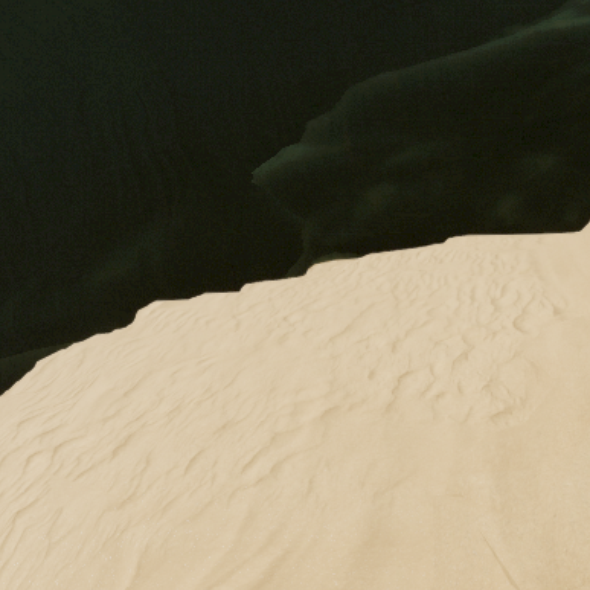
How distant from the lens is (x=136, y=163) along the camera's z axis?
23683 millimetres

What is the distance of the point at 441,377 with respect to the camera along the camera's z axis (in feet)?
23.5

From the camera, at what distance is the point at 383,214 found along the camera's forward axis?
632 inches

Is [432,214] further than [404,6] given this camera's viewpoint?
No

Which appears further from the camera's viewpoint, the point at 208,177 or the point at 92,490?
the point at 208,177

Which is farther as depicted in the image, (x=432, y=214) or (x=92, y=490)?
(x=432, y=214)

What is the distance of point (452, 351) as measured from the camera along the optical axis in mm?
7490

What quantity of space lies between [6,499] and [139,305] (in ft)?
53.6

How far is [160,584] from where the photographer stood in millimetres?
4654

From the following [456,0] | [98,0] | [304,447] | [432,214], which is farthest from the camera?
[98,0]

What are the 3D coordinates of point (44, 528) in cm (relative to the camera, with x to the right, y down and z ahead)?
(-289, 270, 667)

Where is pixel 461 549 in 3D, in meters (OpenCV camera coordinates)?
(1.19, 1.76, 3.52)

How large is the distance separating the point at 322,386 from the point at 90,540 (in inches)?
132

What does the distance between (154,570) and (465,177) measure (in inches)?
584

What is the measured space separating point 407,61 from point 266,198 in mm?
9121

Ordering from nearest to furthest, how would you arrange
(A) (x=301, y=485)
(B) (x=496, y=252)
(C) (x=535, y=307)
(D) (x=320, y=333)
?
(A) (x=301, y=485) → (C) (x=535, y=307) → (D) (x=320, y=333) → (B) (x=496, y=252)

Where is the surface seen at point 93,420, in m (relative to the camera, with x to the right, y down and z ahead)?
(-3.13, 1.92, 8.63)

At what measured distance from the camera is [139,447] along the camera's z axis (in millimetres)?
7431

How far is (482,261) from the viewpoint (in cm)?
1044

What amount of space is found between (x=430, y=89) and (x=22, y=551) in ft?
56.9

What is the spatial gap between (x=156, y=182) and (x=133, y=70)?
512 centimetres

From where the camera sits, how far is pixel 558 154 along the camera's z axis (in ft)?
49.3

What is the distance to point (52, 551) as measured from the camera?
20.6 ft
